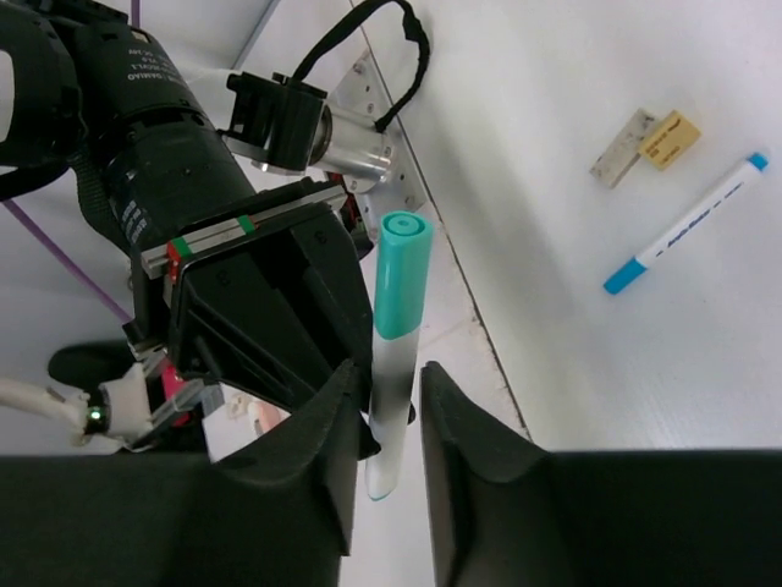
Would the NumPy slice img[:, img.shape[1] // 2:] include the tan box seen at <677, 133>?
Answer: yes
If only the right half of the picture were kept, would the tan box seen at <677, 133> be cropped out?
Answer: no
